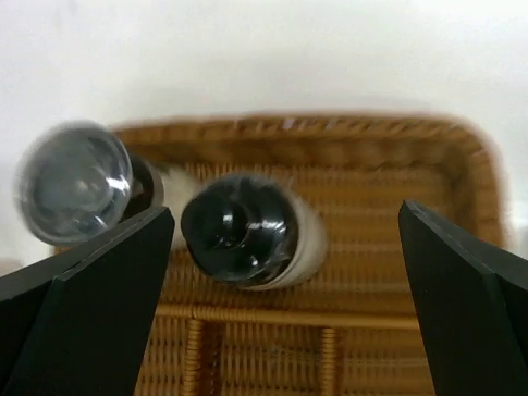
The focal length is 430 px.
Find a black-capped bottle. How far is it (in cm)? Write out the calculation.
Pixel: (252, 235)
Edge pixels: (237, 285), (272, 181)
Apparent span = √((272 − 237)² + (285 − 181)²) = 110 px
Real span ≈ 5.5 cm
Depth = focal length × real span ÷ apparent span = 430 × 5.5 ÷ 110 = 21.5 cm
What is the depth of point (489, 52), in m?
0.352
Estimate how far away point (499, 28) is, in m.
0.356
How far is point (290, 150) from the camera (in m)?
0.311
